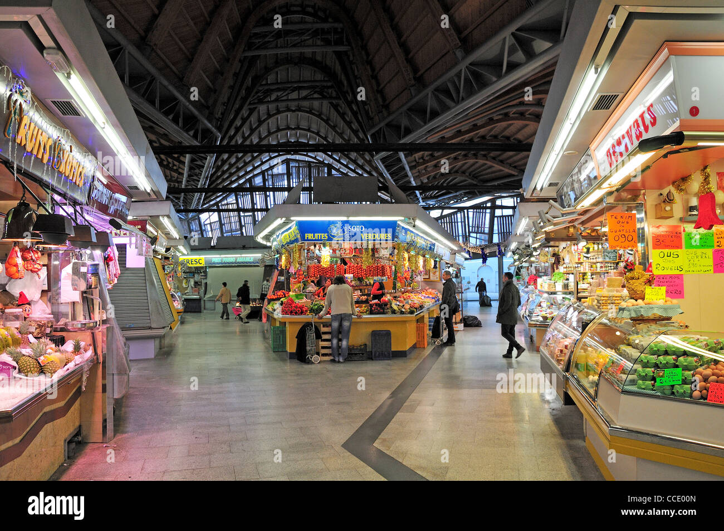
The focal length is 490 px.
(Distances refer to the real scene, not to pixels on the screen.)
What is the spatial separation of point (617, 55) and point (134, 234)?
715 cm

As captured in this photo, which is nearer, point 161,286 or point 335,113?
point 161,286

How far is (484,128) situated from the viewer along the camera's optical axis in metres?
14.8

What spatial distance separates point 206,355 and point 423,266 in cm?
886

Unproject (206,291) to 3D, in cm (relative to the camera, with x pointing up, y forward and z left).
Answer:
(-153, 2888, 908)

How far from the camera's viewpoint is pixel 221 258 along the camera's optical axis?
94.0ft

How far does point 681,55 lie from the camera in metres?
3.03

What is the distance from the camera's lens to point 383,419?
17.5 feet

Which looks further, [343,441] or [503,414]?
[503,414]

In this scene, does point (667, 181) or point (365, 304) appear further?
point (365, 304)

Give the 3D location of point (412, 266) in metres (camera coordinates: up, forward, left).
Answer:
(-0.03, 15.44, -1.59)

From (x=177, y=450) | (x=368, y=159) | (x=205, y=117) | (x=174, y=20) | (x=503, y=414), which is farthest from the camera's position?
(x=368, y=159)

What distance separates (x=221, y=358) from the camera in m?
9.91

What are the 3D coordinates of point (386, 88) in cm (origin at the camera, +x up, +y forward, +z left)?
(517, 1440, -72)

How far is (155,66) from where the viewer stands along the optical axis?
1041 centimetres

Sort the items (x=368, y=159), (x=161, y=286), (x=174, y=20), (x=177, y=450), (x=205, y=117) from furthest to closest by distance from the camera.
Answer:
(x=368, y=159)
(x=205, y=117)
(x=161, y=286)
(x=174, y=20)
(x=177, y=450)

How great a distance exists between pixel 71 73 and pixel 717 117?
4218 mm

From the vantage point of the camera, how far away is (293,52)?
15.2m

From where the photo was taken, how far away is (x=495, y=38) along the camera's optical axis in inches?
353

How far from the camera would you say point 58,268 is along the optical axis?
5.34m

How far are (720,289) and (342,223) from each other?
756 centimetres

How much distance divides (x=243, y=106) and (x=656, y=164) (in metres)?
15.1
